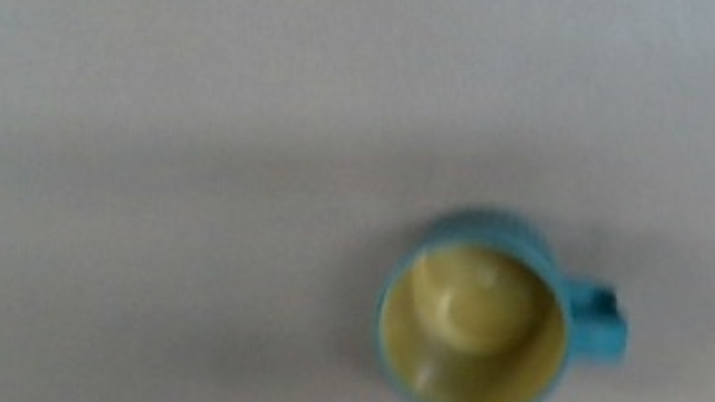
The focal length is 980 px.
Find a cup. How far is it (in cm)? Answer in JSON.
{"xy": [483, 324], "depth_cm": 49.1}
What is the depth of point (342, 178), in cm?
48.6
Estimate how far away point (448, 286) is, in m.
0.487
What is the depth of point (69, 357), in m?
0.521
